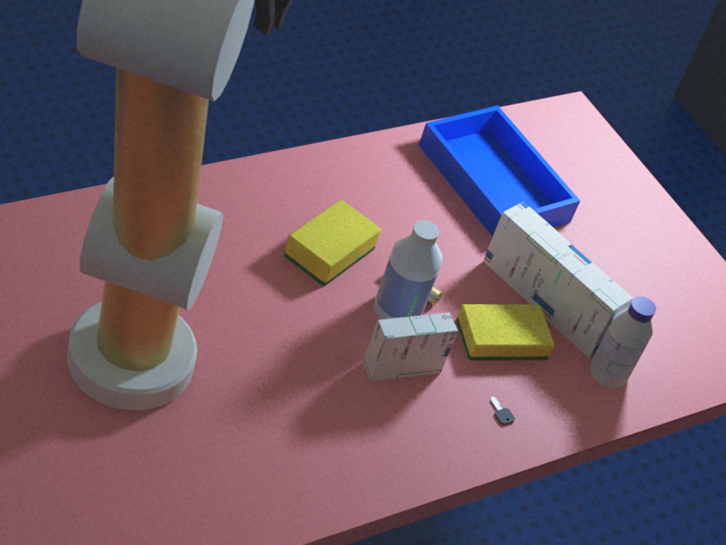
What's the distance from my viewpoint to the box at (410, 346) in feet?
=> The camera sees the box at (410, 346) at a depth of 5.7 feet.
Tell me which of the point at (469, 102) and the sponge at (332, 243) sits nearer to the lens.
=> The nearer to the camera, of the point at (469, 102) and the sponge at (332, 243), is the sponge at (332, 243).
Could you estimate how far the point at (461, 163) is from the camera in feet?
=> Looking through the camera, the point at (461, 163) is about 6.5 feet away.
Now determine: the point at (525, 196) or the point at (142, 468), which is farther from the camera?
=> Depth comparison of the point at (525, 196) and the point at (142, 468): the farther is the point at (525, 196).
